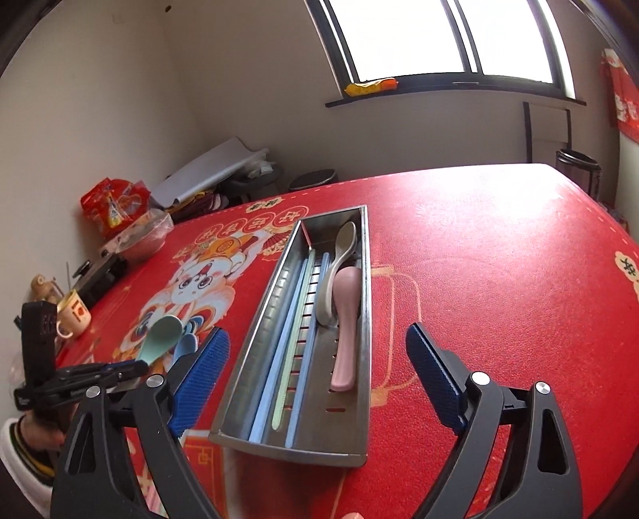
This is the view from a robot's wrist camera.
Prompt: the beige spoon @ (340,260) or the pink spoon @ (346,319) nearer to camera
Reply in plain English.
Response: The pink spoon is closer.

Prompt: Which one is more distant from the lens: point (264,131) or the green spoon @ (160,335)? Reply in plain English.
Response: Point (264,131), it's more distant.

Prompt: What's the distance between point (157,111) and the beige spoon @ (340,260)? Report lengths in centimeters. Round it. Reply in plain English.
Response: roughly 133 centimetres

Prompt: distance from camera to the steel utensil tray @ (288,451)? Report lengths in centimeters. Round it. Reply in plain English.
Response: 10 centimetres or so.

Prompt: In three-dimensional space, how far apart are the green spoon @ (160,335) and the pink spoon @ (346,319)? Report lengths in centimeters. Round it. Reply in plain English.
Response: My estimate is 22 centimetres.

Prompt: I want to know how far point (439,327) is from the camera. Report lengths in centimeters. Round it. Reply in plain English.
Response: I'd say 18 centimetres.

